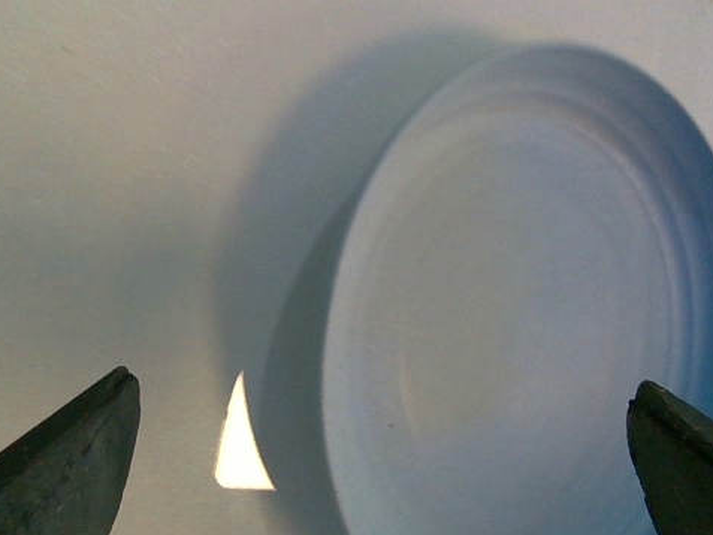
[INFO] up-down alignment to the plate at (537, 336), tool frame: down: 6 cm
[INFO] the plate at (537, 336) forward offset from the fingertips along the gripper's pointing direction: 10 cm
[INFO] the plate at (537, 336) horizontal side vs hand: right
